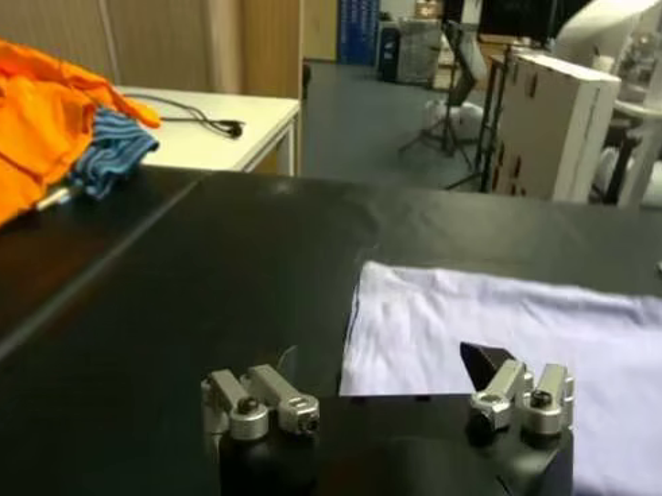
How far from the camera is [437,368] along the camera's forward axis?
0.333 m

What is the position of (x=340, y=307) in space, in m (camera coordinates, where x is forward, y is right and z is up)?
(0.405, 0.009, -0.055)

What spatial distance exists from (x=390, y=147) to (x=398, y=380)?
3.350 metres

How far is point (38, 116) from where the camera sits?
578 mm

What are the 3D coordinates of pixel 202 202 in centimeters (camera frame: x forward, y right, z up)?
(59.3, -16.6, 5.9)

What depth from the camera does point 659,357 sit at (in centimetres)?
34.4

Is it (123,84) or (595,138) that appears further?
(123,84)

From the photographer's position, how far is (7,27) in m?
1.892

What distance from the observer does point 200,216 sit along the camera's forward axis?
562 mm

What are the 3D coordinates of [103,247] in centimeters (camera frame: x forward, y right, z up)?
(49.2, -24.4, 0.1)

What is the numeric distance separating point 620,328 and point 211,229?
0.439 m

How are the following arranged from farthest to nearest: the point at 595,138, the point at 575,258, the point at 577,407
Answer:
the point at 595,138 > the point at 575,258 > the point at 577,407

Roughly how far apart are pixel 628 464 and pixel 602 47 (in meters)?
2.433

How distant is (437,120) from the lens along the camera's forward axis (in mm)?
3742

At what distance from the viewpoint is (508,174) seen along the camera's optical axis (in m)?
1.751

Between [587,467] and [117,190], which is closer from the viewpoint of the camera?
[587,467]

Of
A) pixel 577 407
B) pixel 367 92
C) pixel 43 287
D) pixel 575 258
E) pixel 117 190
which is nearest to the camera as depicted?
pixel 577 407

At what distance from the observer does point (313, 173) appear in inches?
117.11

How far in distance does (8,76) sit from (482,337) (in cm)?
66.3

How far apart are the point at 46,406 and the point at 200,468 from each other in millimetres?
121

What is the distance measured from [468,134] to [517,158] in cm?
208.0

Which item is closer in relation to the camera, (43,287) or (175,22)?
(43,287)

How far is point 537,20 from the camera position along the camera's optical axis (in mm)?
1874
